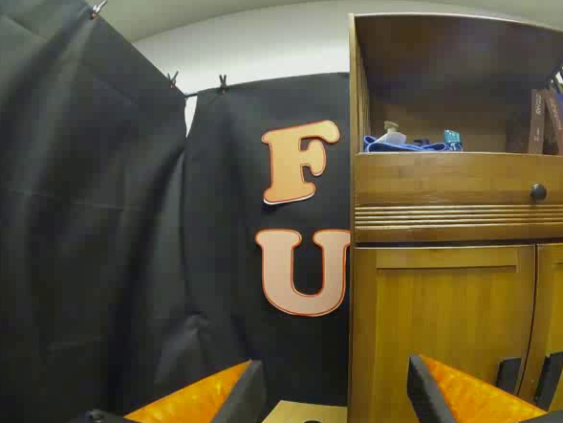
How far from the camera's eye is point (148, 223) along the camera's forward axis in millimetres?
932

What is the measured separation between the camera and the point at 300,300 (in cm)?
95.2

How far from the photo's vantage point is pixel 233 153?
115.8cm

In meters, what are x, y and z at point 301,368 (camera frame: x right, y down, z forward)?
(0.047, 0.607, 0.917)

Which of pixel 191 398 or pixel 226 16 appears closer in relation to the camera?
pixel 191 398

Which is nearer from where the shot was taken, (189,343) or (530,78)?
(530,78)

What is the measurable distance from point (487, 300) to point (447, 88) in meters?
0.77

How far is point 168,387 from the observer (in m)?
0.82

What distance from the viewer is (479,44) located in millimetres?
568

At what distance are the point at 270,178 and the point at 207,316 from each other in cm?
59.5

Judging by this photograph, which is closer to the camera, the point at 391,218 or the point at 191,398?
the point at 191,398

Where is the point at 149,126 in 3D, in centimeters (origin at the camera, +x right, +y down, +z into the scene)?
(-48.2, -34.0, 99.0)

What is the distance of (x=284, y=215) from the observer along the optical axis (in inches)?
40.45

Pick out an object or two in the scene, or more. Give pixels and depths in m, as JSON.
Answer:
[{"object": "round knob", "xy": [538, 191], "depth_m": 0.332}, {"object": "wooden shoe cabinet", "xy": [498, 219], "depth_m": 0.365}]

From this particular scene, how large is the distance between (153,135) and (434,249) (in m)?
0.99

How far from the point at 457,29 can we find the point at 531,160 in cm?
46.9

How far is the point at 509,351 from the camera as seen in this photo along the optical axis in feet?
1.07

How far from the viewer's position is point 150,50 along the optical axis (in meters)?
2.35
